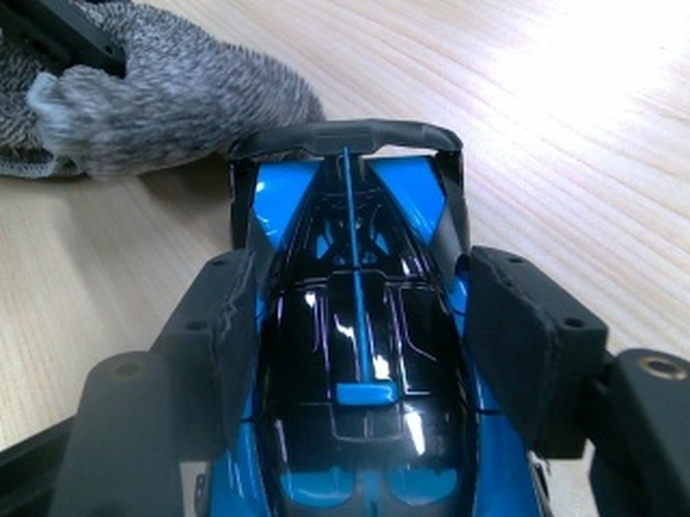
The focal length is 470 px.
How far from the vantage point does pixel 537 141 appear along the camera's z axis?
0.619 feet

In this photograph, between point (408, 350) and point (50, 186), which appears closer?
point (408, 350)

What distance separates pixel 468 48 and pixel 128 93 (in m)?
0.170

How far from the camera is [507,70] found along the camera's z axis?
22.2cm

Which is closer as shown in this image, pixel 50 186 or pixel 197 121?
pixel 197 121

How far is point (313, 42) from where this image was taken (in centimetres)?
24.6

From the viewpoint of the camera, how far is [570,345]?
0.219 feet

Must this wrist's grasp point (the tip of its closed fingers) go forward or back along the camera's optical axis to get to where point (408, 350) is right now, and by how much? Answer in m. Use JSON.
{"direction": "back", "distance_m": 0.028}

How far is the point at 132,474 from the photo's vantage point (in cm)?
4.5

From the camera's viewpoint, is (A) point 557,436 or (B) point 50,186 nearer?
(A) point 557,436

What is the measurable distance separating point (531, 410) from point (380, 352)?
2.6 centimetres

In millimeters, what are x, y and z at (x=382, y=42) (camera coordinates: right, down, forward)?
(19, -112, 243)

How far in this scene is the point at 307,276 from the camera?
0.309 ft

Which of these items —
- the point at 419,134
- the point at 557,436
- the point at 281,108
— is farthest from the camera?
the point at 281,108

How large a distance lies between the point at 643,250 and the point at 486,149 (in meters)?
0.066

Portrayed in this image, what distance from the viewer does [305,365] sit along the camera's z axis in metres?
0.084

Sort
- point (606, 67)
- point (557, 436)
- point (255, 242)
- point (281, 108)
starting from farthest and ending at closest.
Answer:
point (606, 67)
point (281, 108)
point (255, 242)
point (557, 436)

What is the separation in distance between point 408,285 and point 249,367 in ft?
0.113

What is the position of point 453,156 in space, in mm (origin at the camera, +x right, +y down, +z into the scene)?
(28, -27, 125)

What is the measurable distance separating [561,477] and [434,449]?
0.038 metres

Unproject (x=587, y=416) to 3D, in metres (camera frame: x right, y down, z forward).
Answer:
(0.035, 0.023, 0.069)

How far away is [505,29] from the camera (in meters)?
0.247

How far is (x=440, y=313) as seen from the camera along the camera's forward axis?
9.1 cm

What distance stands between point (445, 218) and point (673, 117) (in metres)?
0.147

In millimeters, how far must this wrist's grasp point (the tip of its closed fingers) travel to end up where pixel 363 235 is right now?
15

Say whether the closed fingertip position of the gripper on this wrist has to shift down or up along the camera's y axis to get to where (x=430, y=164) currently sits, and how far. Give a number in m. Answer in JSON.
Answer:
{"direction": "up", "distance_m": 0.031}

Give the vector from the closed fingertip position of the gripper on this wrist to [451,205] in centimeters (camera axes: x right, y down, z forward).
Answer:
(2.2, -1.9, 0.1)
